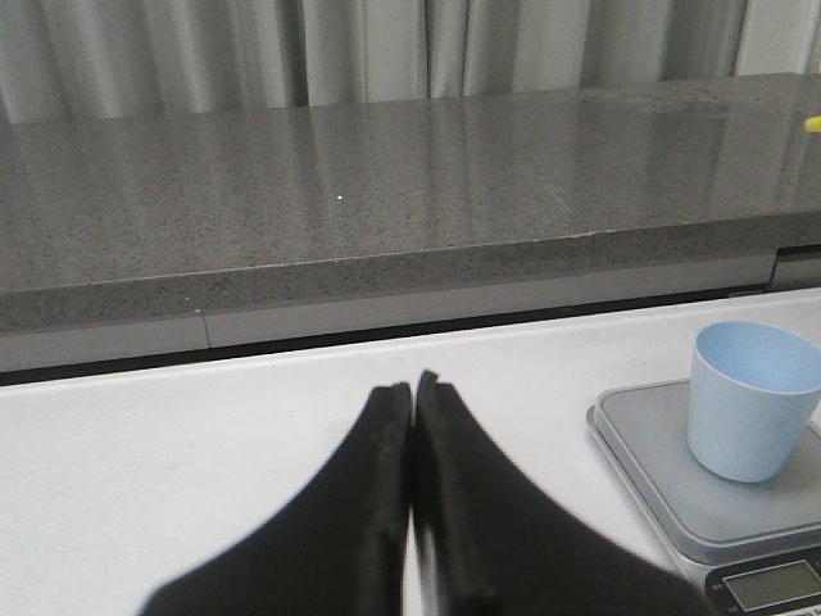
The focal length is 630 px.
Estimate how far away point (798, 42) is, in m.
1.207
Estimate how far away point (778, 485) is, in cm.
40.3
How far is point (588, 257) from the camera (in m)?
0.616
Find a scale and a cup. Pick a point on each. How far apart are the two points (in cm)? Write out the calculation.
Scale: pixel (745, 539), depth ≈ 37.0 cm
Cup: pixel (757, 372), depth ≈ 41.3 cm
Gap in the image plane ≈ 9.6 cm
Depth gap = 41.3 - 37.0 = 4.3 cm
Total distance = √(gap in the image plane² + depth gap²) = √(9.6² + 4.3²) = 10.5 cm
